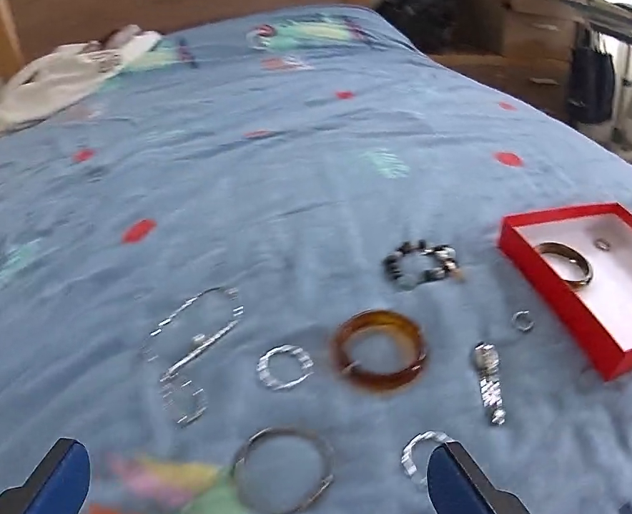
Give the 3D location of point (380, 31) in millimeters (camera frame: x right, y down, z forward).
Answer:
(242, -782, 1379)

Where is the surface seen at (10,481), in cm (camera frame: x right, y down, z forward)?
(-24.5, 17.6, 25.8)

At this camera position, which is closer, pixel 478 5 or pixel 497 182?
pixel 497 182

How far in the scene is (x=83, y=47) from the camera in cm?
120.9

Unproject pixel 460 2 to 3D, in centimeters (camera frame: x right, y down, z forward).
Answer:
(65.0, -111.0, 160.9)

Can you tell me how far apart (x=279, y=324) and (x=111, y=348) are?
0.516 feet

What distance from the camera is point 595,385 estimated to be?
1.018 ft

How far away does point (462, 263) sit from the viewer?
433 millimetres

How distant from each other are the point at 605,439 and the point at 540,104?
6.395 ft

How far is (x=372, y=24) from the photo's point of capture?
139.6 centimetres

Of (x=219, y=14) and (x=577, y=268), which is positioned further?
(x=219, y=14)

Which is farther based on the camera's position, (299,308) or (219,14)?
(219,14)

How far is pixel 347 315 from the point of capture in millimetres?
387

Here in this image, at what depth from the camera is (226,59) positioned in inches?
48.77

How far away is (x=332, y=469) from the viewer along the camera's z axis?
0.282 metres

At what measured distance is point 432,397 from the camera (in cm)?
32.2

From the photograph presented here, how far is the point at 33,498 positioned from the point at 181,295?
361mm

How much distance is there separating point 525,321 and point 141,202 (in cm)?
49.9

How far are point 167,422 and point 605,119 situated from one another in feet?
6.899

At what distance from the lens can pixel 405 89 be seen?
3.034 ft

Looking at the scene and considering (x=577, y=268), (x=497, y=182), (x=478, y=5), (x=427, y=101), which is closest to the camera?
(x=577, y=268)

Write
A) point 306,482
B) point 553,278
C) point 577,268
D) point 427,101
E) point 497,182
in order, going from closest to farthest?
point 306,482
point 553,278
point 577,268
point 497,182
point 427,101

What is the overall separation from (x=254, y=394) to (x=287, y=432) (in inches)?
1.68
